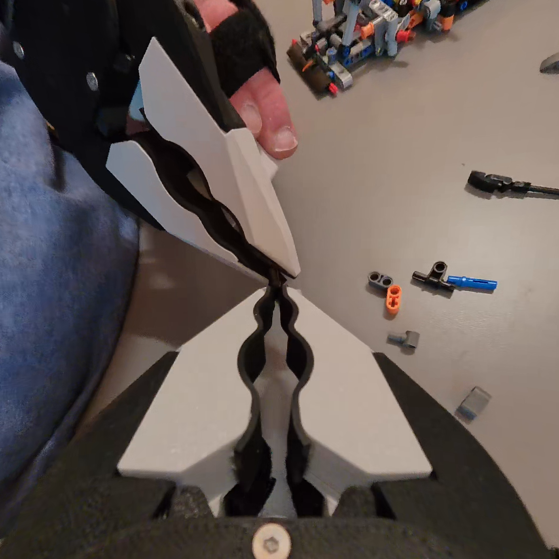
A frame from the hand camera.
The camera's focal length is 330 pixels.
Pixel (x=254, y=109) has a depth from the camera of 16.0 cm.
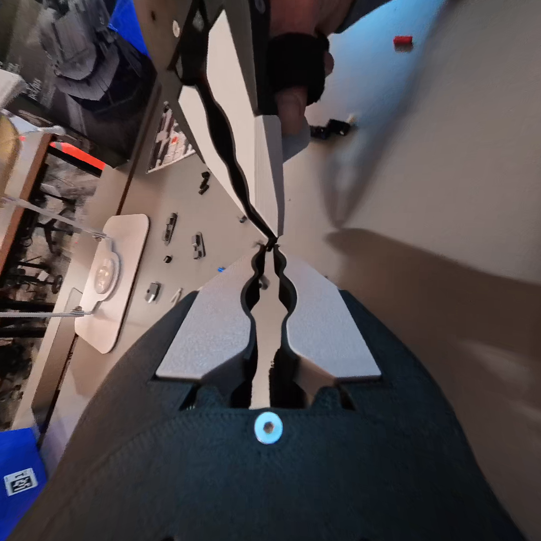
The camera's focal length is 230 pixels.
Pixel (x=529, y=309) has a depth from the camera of 12.1 cm.
